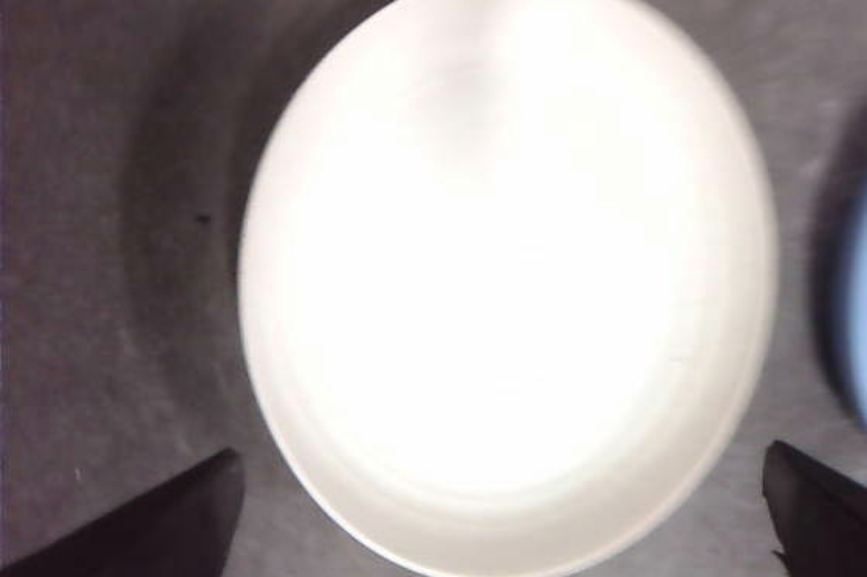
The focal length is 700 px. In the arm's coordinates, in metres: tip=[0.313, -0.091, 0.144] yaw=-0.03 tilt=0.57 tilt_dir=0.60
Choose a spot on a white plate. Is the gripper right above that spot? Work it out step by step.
White plate: at (503, 266)
Where the gripper would land: (343, 376)
Gap right in the image ≈ 0.059 m
Gap up in the image ≈ 0.036 m
Image right, in the arm's axes = (cos(yaw), sin(yaw)) = (cos(-0.03), sin(-0.03)) = (1.000, -0.030)
Image up, in the arm's axes = (-sin(yaw), cos(yaw)) = (0.030, 1.000)
Move = gap right * image right + gap up * image up = 0.059 * (1.000, -0.030) + 0.036 * (0.030, 1.000) = (0.060, 0.034) m
New position = tip + move = (0.313, -0.091) + (0.060, 0.034) = (0.373, -0.057) m
Distance to move = sqrt(0.060^2 + 0.034^2) = 0.069 m
Lined up (within 0.02 m)? 0.069 >= 0.02, so no
